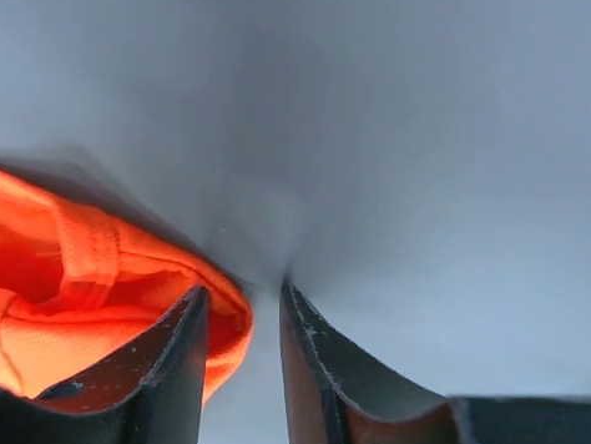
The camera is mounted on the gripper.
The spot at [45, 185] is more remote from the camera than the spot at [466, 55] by 3 centimetres.
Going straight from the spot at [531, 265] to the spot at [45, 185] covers 14 centimetres.
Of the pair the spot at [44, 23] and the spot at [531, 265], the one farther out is the spot at [531, 265].
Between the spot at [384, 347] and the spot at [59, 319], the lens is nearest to the spot at [59, 319].
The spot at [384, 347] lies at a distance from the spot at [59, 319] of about 10 centimetres.
